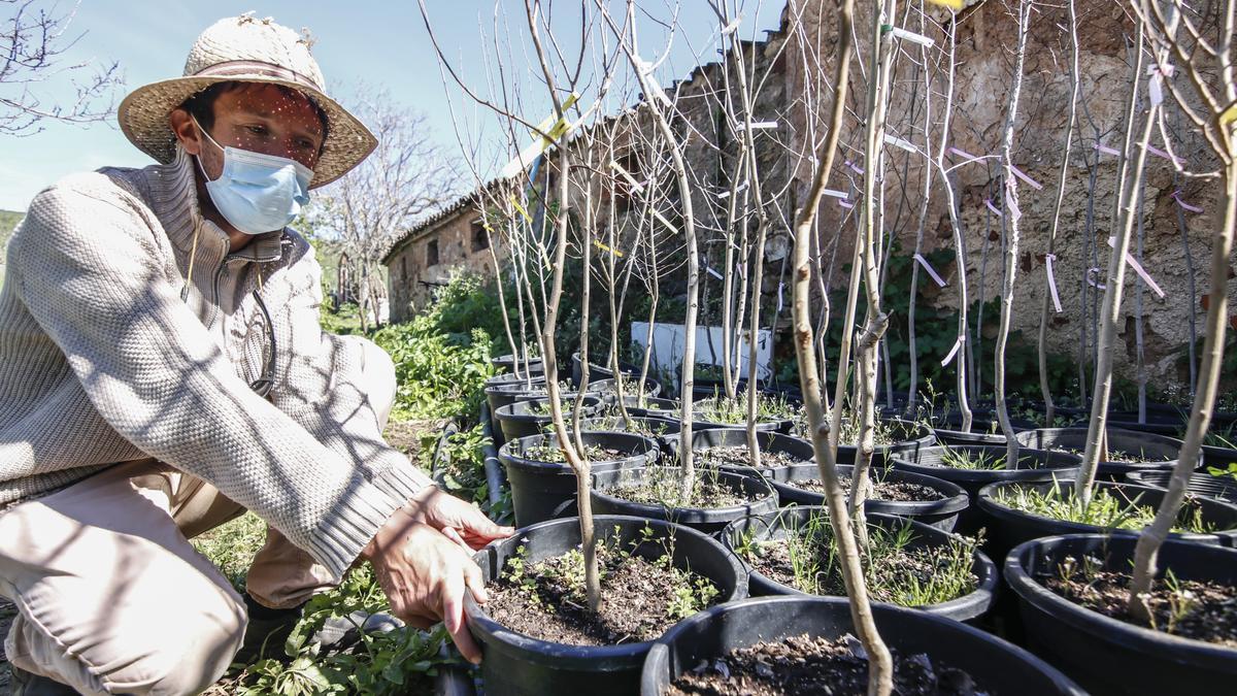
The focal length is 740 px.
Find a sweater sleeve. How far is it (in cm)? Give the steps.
Pixel: (179, 375)
Edge pixels: (27, 211), (358, 554)
Apparent size = sqrt((358 - 27)^2 + (554 - 211)^2) = 477 px
Real size: about 48.8 cm
Distance = focal length * real size / apparent size = 740 * 48.8 / 477 = 75.7 cm
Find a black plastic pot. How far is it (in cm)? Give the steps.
Pixel: (836, 623)
Edge pixels: (669, 630), (1081, 690)
Apparent size = sqrt((1081 - 669)^2 + (690 - 630)^2) = 416 px
Real size: about 36.1 cm
Distance = focal length * real size / apparent size = 740 * 36.1 / 416 = 64.2 cm
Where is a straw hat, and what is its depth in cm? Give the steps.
Pixel: (245, 65)
Edge pixels: (131, 92), (376, 139)
Apparent size = sqrt((376 - 131)^2 + (139 - 92)^2) = 249 px
Real size: about 31.8 cm
Distance = focal length * real size / apparent size = 740 * 31.8 / 249 = 94.5 cm
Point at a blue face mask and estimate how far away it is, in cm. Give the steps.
Pixel: (258, 189)
Edge pixels: (198, 166), (303, 205)
Apparent size = sqrt((303 - 198)^2 + (205 - 166)^2) = 112 px
Real size: about 14.2 cm
Distance = focal length * real size / apparent size = 740 * 14.2 / 112 = 93.8 cm
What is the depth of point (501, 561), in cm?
83.1
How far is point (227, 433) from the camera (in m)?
0.744
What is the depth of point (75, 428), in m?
0.798
